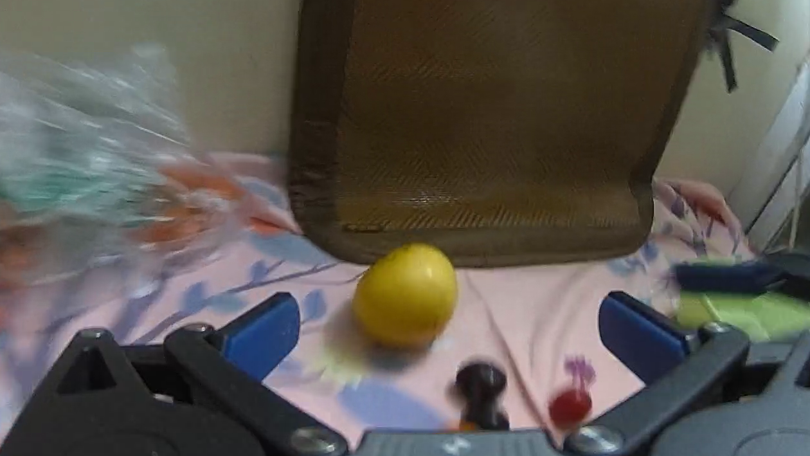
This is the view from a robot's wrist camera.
- dist the brown cushion at pixel (502, 46) to the yellow fruit at pixel (405, 295), in m?
= 0.204
- For a two-finger grasp, how wide is the yellow fruit, in m?
= 0.072
